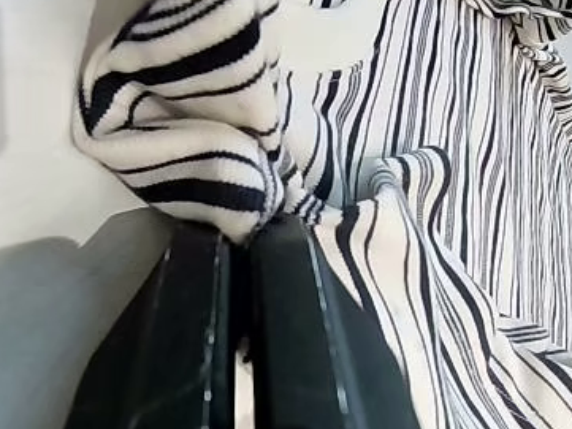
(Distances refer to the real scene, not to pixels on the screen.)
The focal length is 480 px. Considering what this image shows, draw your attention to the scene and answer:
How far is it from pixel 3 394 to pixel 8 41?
0.055 metres

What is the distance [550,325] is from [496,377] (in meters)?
0.155

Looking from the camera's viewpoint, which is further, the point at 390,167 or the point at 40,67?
the point at 390,167

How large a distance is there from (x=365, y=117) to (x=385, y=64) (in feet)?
0.106

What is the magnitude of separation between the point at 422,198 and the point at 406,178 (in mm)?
14

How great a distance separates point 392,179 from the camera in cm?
14.8

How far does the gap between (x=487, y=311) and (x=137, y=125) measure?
5.76 inches

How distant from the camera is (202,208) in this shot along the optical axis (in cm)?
8.0

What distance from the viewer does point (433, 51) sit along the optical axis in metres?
0.212

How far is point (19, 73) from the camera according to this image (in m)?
0.074

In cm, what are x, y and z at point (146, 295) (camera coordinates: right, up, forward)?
(-2.0, -1.2, 6.9)

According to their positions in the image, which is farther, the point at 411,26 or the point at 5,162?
the point at 411,26

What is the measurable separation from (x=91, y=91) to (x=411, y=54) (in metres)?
0.146

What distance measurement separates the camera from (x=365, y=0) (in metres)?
0.163

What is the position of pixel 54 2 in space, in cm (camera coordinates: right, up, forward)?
(-4.0, 3.6, 7.8)

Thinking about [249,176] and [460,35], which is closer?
[249,176]

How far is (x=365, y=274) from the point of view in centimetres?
12.0

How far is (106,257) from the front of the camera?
83 mm

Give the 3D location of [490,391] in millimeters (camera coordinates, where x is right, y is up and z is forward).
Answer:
(65, -57, 164)

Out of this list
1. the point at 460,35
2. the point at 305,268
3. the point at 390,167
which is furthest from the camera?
the point at 460,35

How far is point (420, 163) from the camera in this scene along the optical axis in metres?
0.174

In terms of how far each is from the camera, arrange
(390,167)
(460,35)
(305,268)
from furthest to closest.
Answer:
(460,35)
(390,167)
(305,268)

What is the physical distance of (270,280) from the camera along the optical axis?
0.230ft
